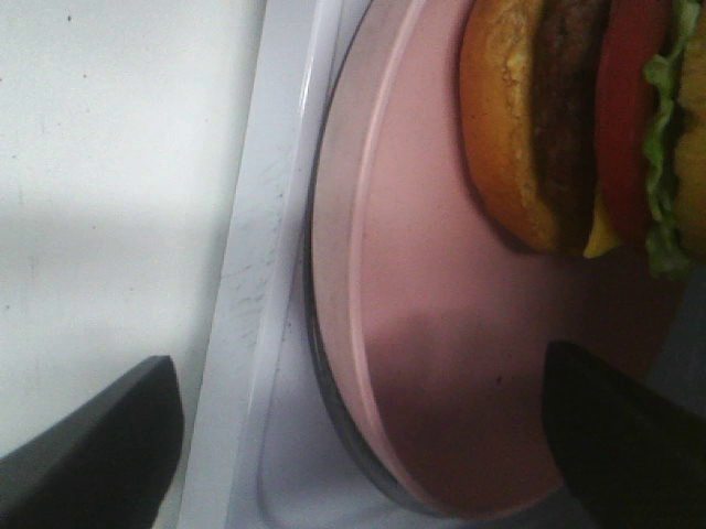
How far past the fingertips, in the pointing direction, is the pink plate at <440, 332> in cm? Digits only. 6.6
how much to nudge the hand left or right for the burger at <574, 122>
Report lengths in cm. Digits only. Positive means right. 5.9
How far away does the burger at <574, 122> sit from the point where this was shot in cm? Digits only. 14.5
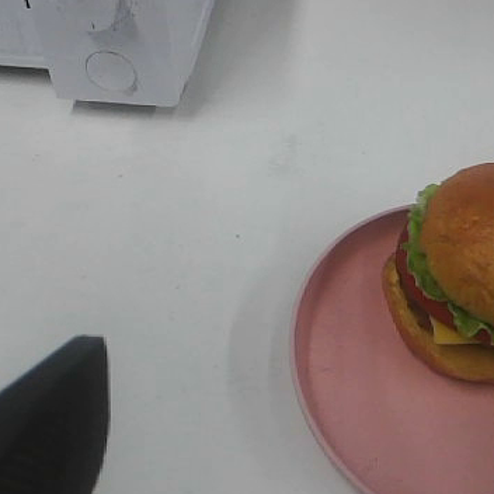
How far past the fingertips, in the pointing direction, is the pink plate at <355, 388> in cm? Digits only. 21.7
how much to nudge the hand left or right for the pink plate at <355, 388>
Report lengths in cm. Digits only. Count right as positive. 2.8
